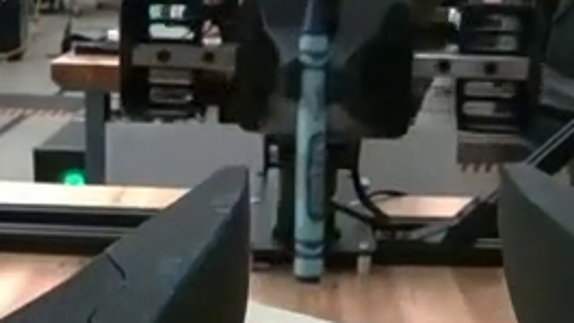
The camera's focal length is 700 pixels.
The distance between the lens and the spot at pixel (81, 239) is 0.68m.
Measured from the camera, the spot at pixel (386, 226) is 0.69m away.
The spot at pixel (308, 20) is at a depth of 0.28m.
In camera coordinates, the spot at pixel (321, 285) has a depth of 0.63m.
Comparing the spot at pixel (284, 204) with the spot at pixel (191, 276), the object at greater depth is the spot at pixel (284, 204).
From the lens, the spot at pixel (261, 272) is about 0.65m away.
